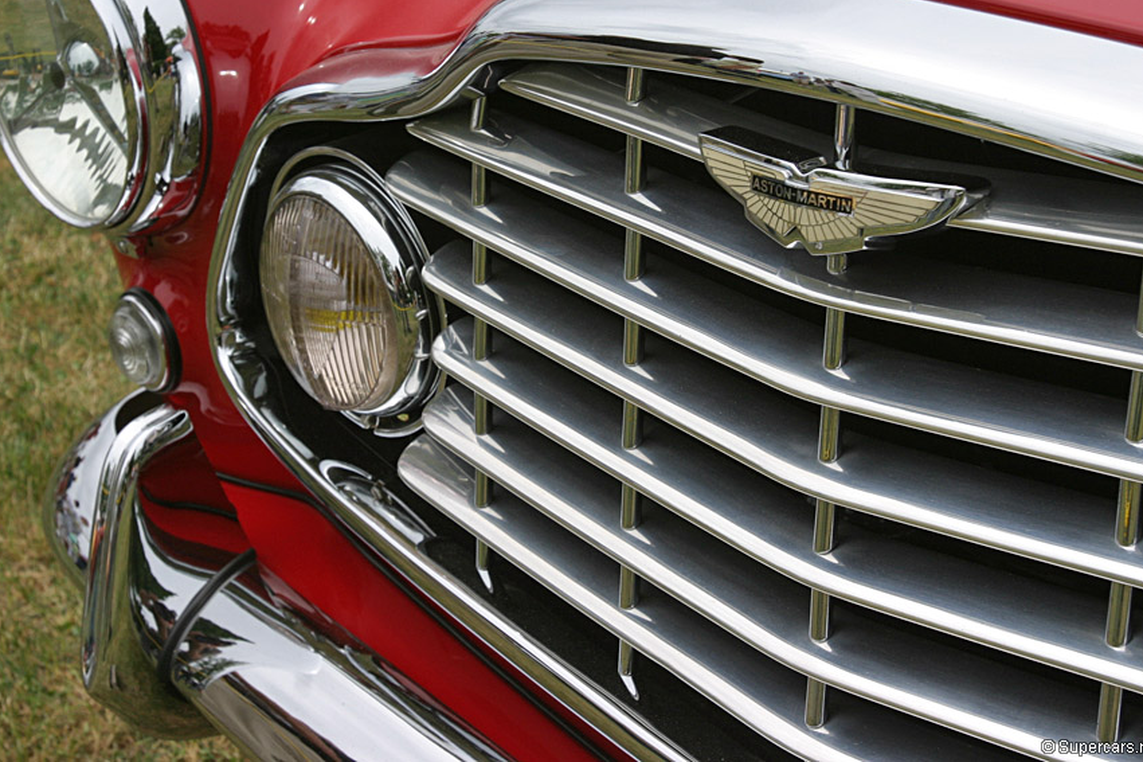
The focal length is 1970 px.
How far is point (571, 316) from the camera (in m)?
0.927
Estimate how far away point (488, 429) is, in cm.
97.0
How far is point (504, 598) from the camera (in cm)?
98.4
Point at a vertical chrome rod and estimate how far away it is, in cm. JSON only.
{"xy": [1134, 489], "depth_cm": 76.3}
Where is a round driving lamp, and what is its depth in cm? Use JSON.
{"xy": [348, 293], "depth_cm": 100.8}
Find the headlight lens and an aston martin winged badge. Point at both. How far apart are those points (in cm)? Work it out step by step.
Headlight lens: pixel (89, 61), depth ≈ 107.4 cm
Aston martin winged badge: pixel (819, 195), depth ≈ 76.7 cm
Offset in the image plane ≈ 35.8 cm
Depth offset = 107.4 - 76.7 = 30.7 cm
Straight-line distance = √(offset in the image plane² + depth offset²) = √(35.8² + 30.7²) = 47.2 cm
